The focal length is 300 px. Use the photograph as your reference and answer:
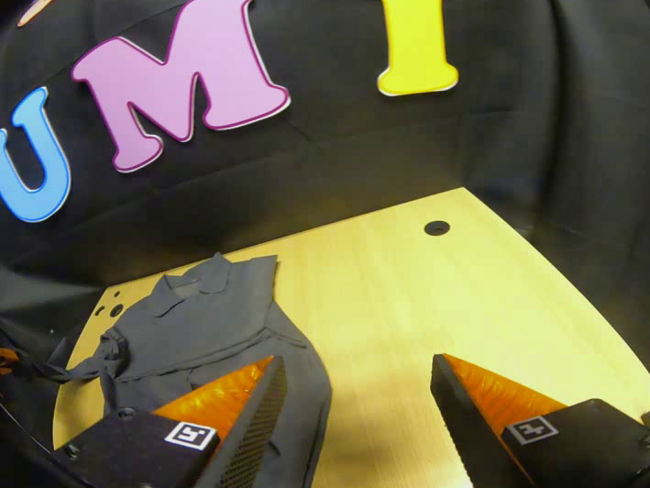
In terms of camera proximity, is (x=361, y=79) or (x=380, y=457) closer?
(x=380, y=457)

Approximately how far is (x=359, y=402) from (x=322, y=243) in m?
0.413

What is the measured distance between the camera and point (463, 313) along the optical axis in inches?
15.04

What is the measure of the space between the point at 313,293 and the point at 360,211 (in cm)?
27.1

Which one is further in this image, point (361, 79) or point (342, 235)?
point (342, 235)

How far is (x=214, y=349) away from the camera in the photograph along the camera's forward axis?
1.493ft

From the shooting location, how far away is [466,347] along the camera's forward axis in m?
0.333

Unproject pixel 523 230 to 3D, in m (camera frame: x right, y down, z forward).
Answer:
(0.538, -0.039, 0.673)

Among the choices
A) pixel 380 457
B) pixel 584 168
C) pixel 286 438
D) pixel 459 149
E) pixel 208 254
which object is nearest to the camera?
pixel 380 457

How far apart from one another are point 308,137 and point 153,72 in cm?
32.8

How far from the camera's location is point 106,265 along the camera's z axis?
26.50 inches

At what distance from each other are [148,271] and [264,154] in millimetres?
520

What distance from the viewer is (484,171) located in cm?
62.7

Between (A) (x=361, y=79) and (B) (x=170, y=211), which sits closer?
(A) (x=361, y=79)

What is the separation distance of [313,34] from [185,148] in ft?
1.061

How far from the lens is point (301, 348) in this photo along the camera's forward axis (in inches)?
16.20

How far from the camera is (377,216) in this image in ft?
2.271

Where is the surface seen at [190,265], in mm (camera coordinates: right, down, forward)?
(-363, 66, 732)

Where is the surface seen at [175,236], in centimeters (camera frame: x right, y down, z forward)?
(-36.0, -1.9, 64.5)

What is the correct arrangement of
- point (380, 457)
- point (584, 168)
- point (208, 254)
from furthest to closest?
point (208, 254), point (584, 168), point (380, 457)

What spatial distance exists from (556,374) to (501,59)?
64.0 cm

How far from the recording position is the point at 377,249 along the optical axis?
23.02 inches

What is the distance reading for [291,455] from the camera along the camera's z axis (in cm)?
26.2
